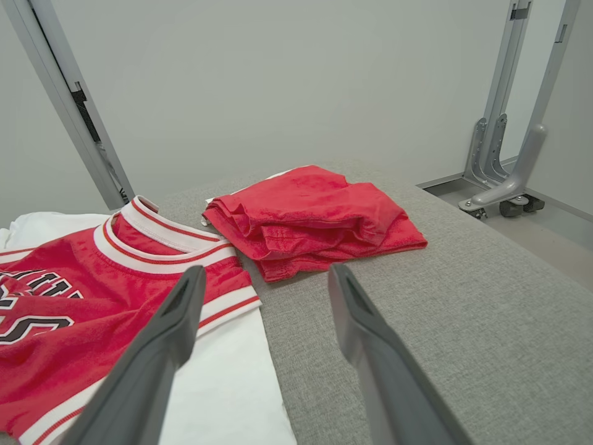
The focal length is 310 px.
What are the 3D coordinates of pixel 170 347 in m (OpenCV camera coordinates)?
(-0.031, 0.031, 0.072)

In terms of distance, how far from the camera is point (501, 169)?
941 mm

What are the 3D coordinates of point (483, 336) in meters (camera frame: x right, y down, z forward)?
(0.123, 0.075, 0.213)

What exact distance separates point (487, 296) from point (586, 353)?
0.206 feet

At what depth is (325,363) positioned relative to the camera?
0.190m

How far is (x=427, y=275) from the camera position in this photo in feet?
0.827

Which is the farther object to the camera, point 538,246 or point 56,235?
point 538,246

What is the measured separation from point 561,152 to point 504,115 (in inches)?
7.26

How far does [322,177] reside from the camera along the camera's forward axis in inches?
13.14

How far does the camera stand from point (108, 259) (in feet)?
0.761

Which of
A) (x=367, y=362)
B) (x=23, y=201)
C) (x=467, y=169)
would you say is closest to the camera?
(x=367, y=362)

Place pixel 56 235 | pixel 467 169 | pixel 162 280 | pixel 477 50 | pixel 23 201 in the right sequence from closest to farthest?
pixel 162 280, pixel 56 235, pixel 23 201, pixel 477 50, pixel 467 169

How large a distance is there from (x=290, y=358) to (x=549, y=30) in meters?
0.944

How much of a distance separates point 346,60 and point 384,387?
71.8 centimetres

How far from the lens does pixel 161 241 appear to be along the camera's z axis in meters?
0.250

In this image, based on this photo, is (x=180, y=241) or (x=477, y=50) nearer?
(x=180, y=241)

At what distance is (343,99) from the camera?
0.713 m

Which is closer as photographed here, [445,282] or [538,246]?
[445,282]

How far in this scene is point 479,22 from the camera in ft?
2.399

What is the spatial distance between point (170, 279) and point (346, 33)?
2.071 ft

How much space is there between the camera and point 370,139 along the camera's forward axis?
79.7 centimetres

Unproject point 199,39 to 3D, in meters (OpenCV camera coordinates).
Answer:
(-0.181, -0.344, 0.548)

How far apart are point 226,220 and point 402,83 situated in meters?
0.668
